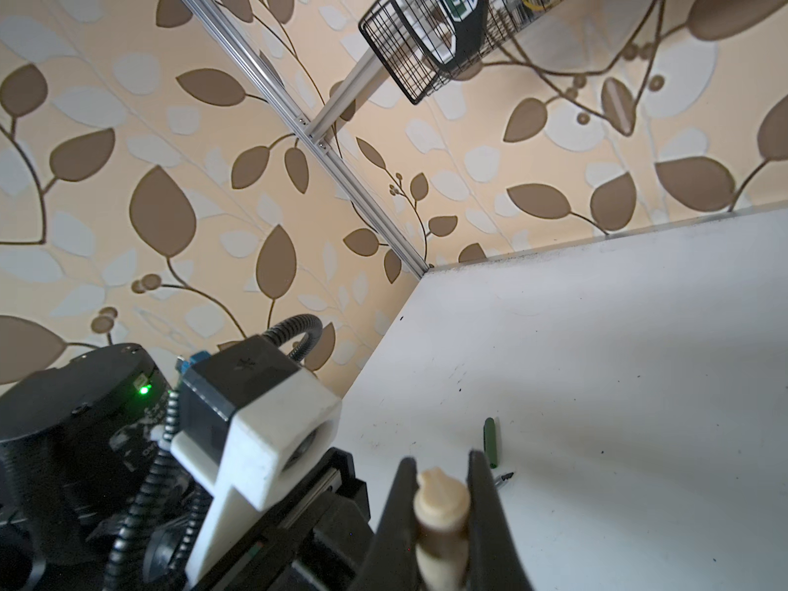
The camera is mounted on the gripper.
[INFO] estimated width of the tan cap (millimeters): 13
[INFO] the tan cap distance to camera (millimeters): 74
